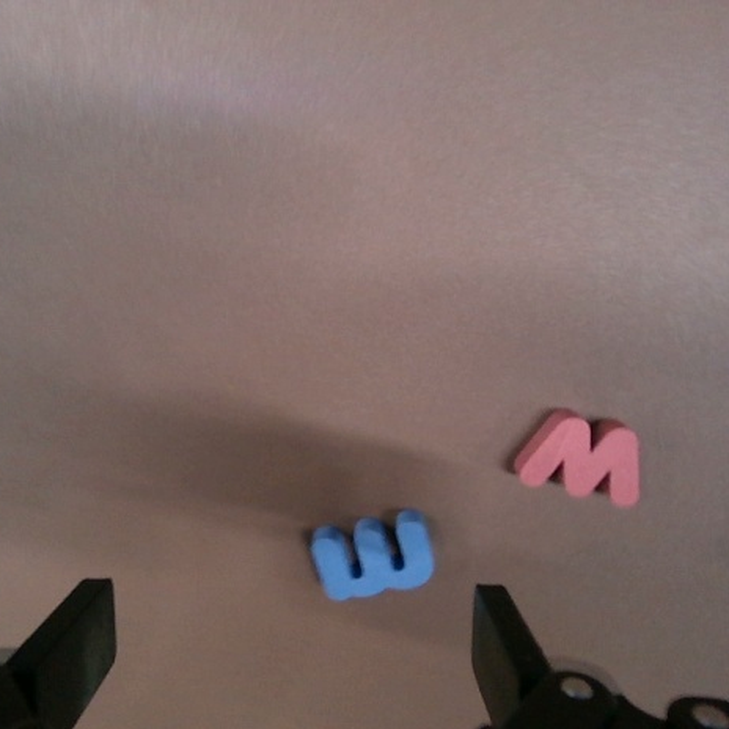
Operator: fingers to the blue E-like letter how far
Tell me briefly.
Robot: Estimated at 1.5 inches.
